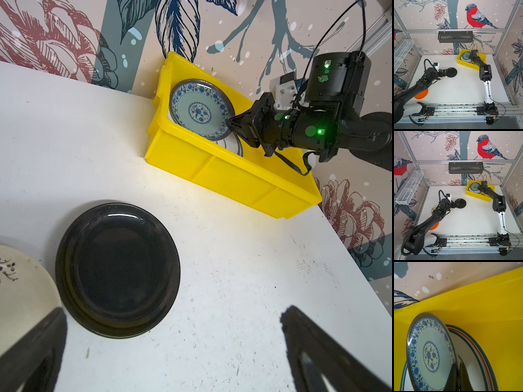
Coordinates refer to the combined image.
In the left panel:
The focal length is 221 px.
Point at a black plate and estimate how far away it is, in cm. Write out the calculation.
Position in the image: (117, 269)
Endpoints: (59, 291), (176, 249)
Apparent size = sqrt((176 - 59)^2 + (291 - 249)^2) = 124 px
Physical size: about 15.2 cm
Depth = focal length * physical size / apparent size = 221 * 15.2 / 124 = 27.1 cm
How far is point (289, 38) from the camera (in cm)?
53.9
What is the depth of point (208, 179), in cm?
41.2
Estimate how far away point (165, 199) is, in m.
0.37
